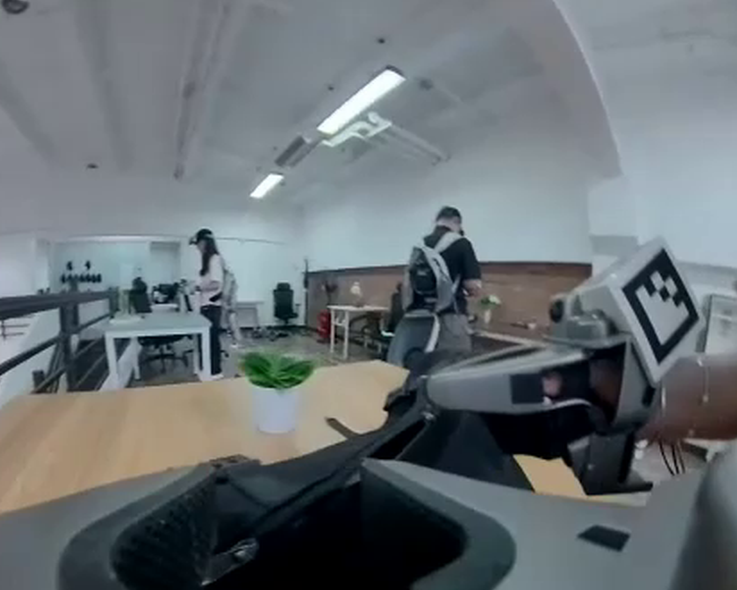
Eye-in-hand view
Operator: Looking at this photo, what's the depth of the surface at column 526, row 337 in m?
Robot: 2.80 m
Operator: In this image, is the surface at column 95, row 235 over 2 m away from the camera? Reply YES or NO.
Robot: YES
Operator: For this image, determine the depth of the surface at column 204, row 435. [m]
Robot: 0.37 m
